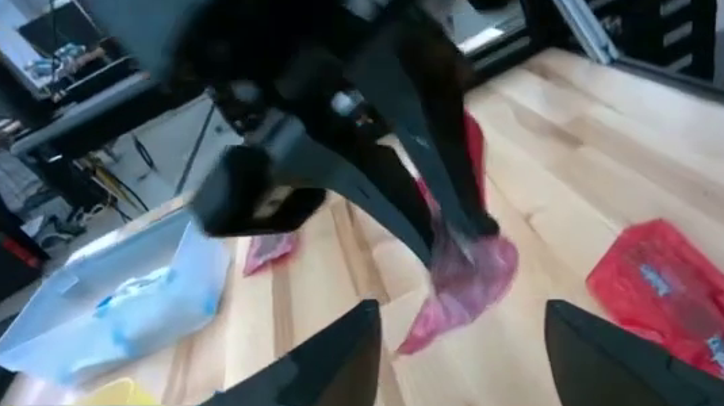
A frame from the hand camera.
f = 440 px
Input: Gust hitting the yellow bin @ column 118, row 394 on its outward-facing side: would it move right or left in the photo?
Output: Right
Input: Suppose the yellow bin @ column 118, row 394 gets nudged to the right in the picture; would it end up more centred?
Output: Yes
